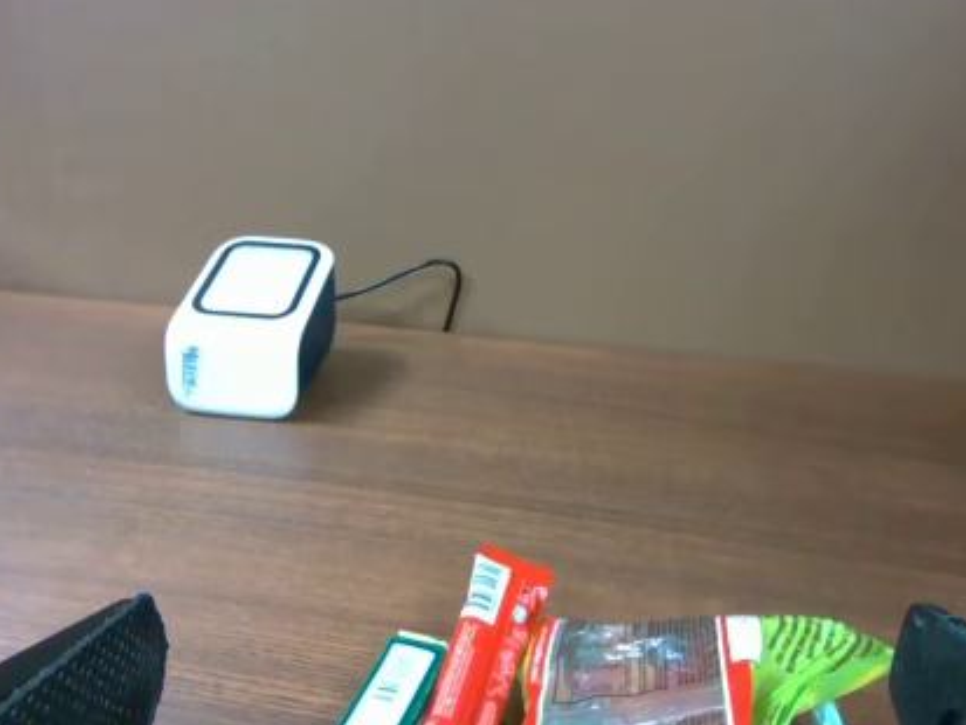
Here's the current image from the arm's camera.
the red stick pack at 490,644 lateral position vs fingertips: Left 14 mm
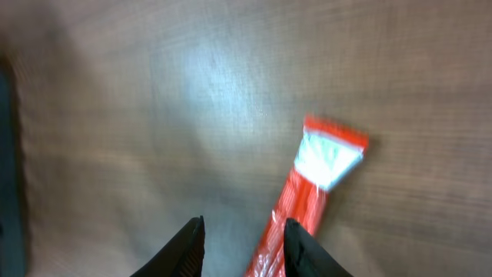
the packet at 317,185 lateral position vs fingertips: Right 41 mm
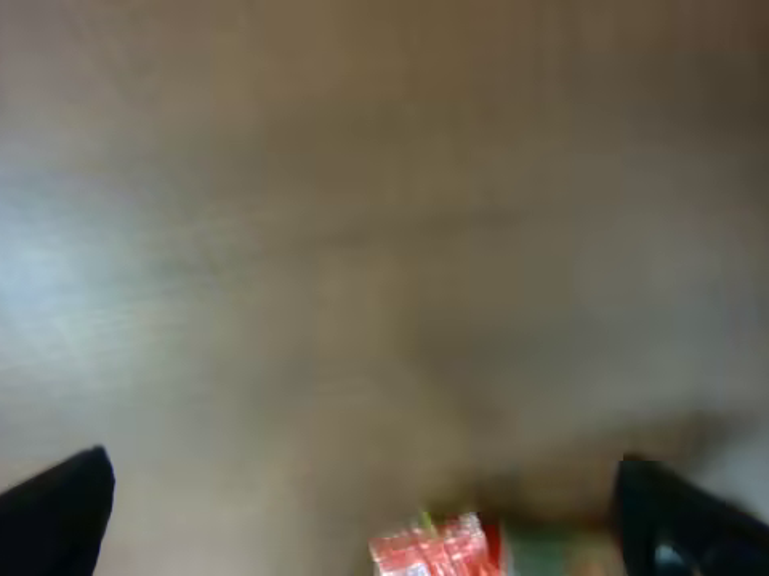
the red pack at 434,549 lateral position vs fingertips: Right 27 mm
